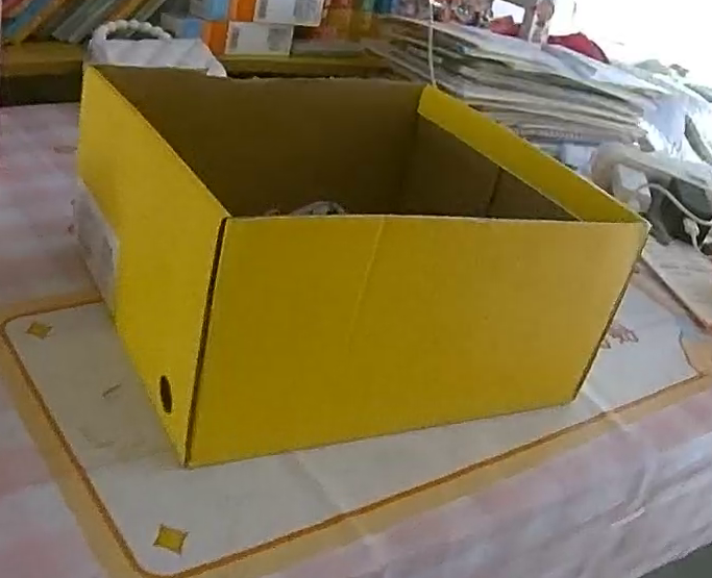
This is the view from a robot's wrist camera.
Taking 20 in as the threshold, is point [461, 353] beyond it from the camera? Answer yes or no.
no

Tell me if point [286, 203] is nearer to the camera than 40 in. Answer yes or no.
yes

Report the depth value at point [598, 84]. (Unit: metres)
0.81 m

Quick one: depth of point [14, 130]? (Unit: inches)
24 in

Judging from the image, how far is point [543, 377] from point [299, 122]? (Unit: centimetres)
22 cm

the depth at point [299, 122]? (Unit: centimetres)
49 cm

